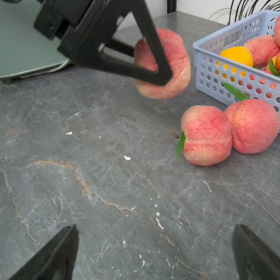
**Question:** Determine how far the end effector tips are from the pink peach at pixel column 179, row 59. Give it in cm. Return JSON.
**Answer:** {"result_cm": 13}

